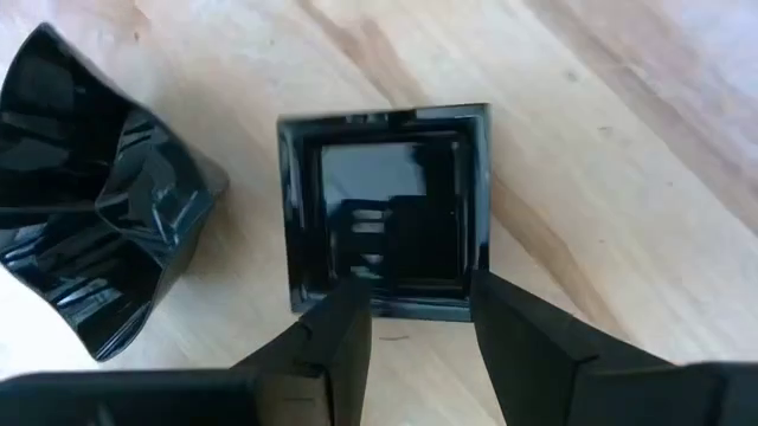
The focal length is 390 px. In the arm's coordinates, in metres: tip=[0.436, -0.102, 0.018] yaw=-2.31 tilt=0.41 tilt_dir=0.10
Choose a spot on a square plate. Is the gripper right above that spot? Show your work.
Square plate: pixel (385, 206)
Where the gripper would land: (422, 277)
Error right in the picture ≈ -0.010 m
Error up in the picture ≈ 0.022 m
Picture right, in the arm's axes = (cos(yaw), sin(yaw)) = (cos(-2.31), sin(-2.31)) = (-0.674, -0.739)
Picture up, in the arm's axes = (-sin(yaw), cos(yaw)) = (0.739, -0.674)
Move = error right × picture right + error up × picture up = -0.010 × (-0.674, -0.739) + 0.022 × (0.739, -0.674) = (0.023, -0.007) m
Goal = tip + move = (0.436, -0.102) + (0.023, -0.007) = (0.459, -0.109) m
Distance to move = √(0.023² + (-0.007)²) = 0.024 m
Lined up (within 0.02 m)? 0.024 ≥ 0.02, so no
